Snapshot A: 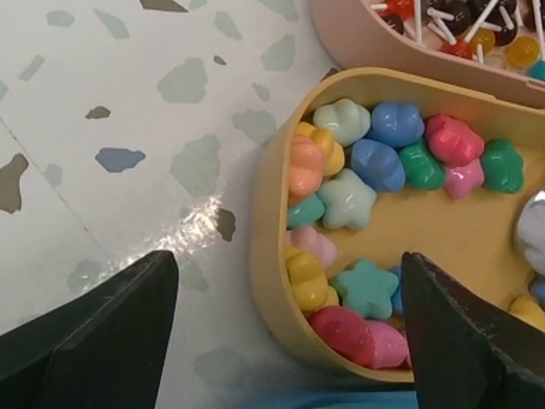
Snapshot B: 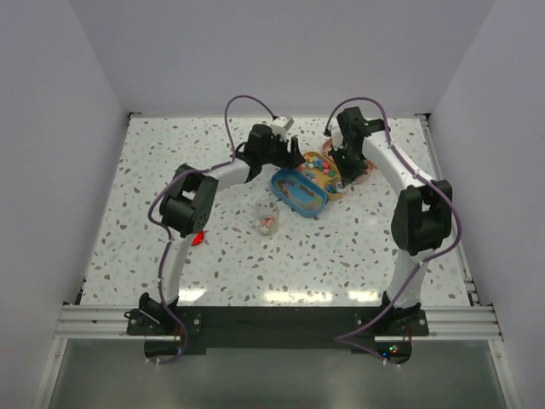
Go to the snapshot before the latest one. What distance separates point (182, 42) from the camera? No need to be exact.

21 centimeters.

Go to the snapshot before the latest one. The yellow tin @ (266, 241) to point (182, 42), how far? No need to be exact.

It comes to 9 centimeters.

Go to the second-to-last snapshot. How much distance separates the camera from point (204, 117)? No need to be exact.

I'd estimate 21 centimeters.

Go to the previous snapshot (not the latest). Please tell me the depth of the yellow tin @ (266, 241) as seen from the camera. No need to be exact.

Looks like 17 centimeters.

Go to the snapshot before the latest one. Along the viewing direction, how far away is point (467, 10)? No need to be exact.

Around 24 centimeters.

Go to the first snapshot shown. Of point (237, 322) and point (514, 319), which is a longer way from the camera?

Point (237, 322).

